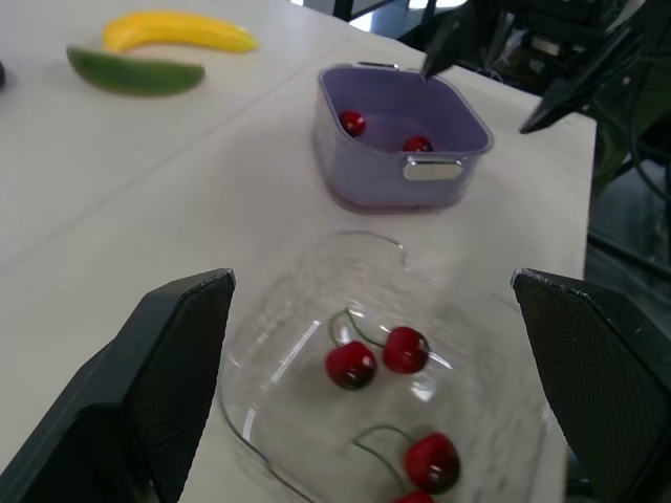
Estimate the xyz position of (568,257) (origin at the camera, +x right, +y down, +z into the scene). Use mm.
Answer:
(226, 9, 399)

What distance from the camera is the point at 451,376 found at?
0.285m

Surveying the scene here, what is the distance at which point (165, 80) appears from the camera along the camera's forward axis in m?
0.438

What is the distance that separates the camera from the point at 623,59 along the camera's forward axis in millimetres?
228

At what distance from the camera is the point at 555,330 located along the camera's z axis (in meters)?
0.085

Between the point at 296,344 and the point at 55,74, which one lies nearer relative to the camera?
the point at 296,344

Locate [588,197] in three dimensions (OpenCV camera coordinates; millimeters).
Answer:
(296, -60, 481)

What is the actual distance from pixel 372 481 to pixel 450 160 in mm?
244

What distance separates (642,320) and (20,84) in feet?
1.766

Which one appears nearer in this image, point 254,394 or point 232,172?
point 254,394

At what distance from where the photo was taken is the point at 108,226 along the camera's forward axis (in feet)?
1.035

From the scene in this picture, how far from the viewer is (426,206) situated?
393 millimetres

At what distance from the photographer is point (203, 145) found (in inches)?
15.94

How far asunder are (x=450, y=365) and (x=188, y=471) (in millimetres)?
248

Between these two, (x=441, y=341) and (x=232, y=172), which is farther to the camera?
(x=232, y=172)

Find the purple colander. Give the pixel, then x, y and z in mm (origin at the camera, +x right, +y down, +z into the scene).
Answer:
(363, 173), at (21, -62, 338)

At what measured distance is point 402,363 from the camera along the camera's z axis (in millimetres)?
264

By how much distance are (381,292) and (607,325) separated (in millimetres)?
254
